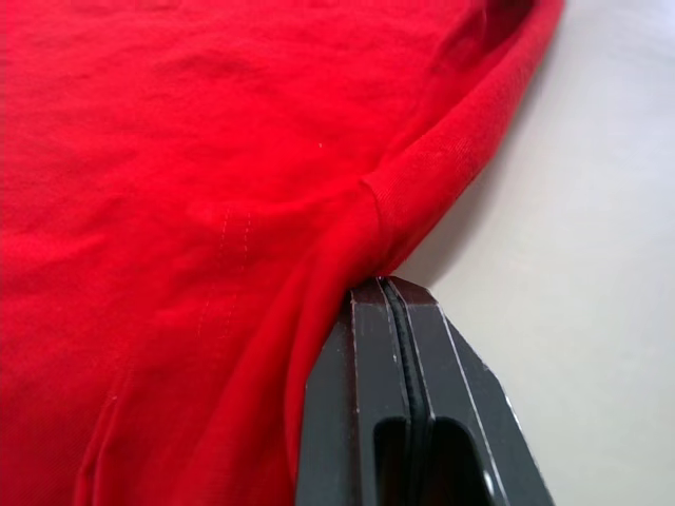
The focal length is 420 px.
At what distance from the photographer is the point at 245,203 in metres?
0.12

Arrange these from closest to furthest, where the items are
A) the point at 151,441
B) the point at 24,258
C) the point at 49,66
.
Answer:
the point at 151,441, the point at 24,258, the point at 49,66

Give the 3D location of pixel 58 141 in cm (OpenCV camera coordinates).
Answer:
(-10.2, -4.0, 15.0)

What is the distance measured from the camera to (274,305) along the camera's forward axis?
0.10 meters

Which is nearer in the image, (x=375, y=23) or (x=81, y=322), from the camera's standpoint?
(x=81, y=322)

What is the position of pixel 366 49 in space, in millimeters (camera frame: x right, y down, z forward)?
(12, -85, 173)

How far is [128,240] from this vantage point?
4.56 inches

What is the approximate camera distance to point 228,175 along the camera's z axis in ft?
0.43

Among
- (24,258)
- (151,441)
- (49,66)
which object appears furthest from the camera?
(49,66)

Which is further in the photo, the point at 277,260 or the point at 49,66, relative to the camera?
the point at 49,66

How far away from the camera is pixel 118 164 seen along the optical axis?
0.455ft

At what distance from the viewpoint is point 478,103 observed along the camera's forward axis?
0.424 feet

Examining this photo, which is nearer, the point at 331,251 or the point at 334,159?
the point at 331,251

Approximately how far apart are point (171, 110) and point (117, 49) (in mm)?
59

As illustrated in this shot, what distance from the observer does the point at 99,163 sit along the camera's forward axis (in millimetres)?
140

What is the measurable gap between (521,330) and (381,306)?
0.05m

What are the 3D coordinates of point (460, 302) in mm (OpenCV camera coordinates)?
(31, 13, 104)

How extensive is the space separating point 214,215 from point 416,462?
0.09m

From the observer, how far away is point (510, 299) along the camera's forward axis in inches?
4.15

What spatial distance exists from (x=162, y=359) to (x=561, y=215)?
0.372 ft

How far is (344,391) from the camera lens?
0.06 metres

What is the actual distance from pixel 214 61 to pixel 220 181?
7.3cm

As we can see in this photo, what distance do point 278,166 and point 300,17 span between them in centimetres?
10.0
